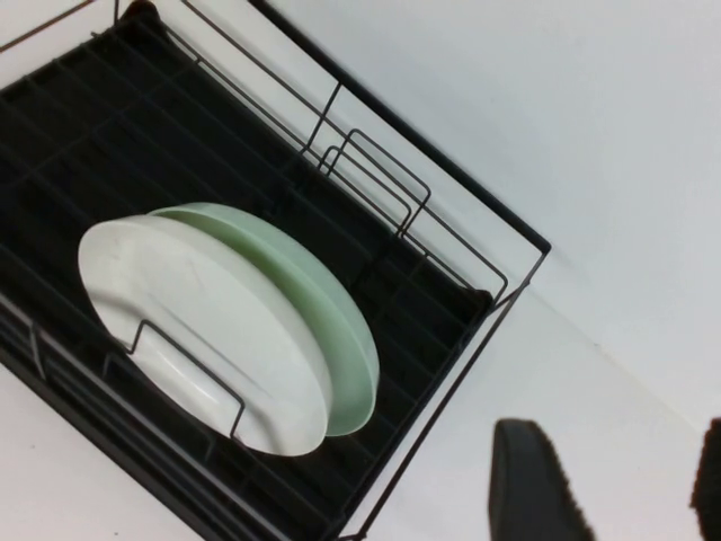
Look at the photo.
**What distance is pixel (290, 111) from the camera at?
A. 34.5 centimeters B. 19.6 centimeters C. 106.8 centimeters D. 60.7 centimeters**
D.

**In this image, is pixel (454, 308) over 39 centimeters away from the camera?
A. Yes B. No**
A.

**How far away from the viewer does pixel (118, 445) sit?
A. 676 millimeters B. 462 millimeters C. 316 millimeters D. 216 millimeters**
B.

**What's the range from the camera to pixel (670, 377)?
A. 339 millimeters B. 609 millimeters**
B.

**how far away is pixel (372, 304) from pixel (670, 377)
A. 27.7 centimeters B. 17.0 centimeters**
A.

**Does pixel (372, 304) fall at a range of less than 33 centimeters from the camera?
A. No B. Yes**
A.

